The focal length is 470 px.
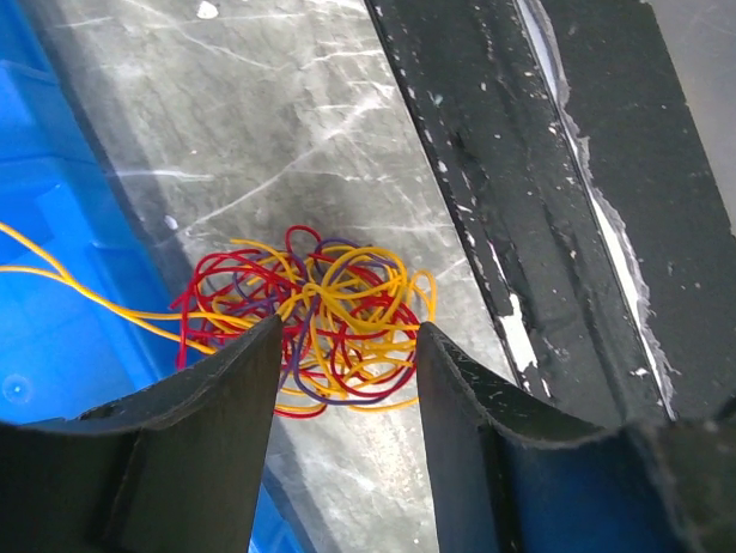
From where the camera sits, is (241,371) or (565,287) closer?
(241,371)

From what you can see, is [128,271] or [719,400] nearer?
[128,271]

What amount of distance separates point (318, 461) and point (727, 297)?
0.22 metres

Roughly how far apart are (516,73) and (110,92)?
0.20m

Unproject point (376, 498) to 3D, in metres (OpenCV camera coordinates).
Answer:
(0.005, 0.120, 0.252)

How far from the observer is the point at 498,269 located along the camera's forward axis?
0.23m

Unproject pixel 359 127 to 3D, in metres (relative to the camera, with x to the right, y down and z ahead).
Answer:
(-0.004, -0.073, 0.231)

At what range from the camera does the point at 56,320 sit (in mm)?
249

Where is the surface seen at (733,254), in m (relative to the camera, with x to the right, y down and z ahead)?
(0.174, -0.011, 0.221)

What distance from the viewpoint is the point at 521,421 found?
0.240 ft

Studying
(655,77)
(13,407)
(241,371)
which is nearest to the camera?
(241,371)

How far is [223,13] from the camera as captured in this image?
0.750ft

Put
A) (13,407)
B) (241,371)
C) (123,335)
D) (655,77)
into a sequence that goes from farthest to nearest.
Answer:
(13,407), (655,77), (123,335), (241,371)

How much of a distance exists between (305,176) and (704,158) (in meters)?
0.19

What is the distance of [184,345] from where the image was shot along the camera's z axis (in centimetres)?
20.7

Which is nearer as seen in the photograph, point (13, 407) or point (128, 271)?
point (128, 271)

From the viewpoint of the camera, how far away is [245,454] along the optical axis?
0.11m

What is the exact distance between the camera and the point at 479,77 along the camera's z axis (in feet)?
0.73

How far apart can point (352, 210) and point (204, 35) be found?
11.4cm

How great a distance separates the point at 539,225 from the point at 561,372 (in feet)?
0.25

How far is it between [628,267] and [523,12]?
0.13 metres

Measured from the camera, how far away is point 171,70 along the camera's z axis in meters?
0.23

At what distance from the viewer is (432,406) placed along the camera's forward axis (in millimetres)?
109
